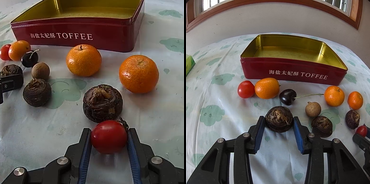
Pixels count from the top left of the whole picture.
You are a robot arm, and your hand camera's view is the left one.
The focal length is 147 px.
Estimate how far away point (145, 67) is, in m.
0.137
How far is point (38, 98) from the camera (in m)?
0.142
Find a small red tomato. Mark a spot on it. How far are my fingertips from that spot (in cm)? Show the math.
Where the fingertips would meet: pixel (110, 135), depth ~ 12.9 cm
Small red tomato: pixel (108, 136), depth ~ 10.5 cm
Forward = object depth - fingertip depth = 10.5 - 12.9 = -2.4 cm
Right of the fingertips ~ -0.1 cm
Down from the fingertips ~ -0.6 cm
Total distance = sqrt(forward**2 + right**2 + down**2) = sqrt((-2.4)**2 + (-0.1)**2 + (-0.6)**2) = 2.5 cm
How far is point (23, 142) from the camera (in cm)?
12.8
